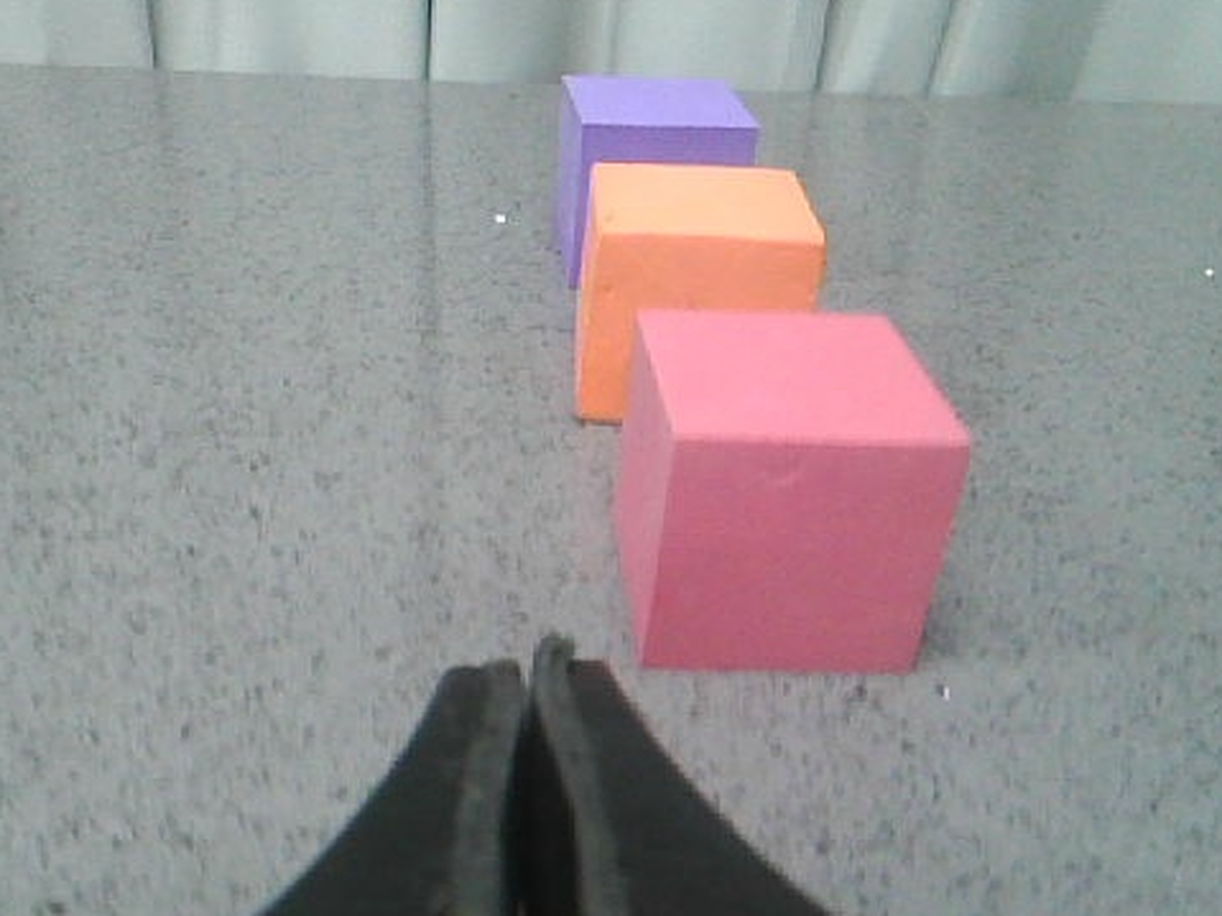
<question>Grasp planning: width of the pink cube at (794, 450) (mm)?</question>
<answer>~78 millimeters</answer>
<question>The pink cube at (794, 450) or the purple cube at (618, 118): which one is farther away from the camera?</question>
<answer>the purple cube</answer>
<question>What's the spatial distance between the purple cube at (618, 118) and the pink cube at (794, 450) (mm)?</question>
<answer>~204 millimeters</answer>
